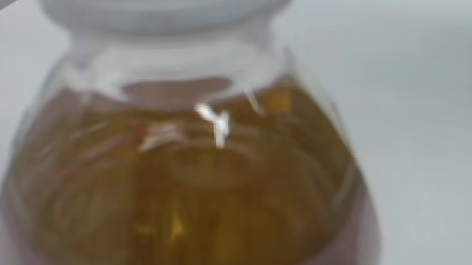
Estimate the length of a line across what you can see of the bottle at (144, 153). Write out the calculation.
True span ≈ 22.3 cm
Edge pixels: (13, 153), (351, 153)
Span in pixels = 351 - 13 = 338 px
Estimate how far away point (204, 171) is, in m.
0.326
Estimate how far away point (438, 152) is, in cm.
32.0
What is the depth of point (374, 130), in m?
0.342
